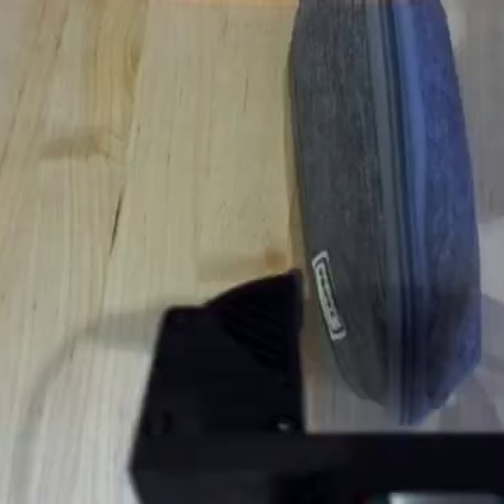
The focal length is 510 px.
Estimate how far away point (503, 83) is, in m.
0.30
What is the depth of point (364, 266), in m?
0.20
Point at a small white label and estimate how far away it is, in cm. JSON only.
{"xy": [319, 263], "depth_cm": 22.7}
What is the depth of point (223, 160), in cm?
28.0
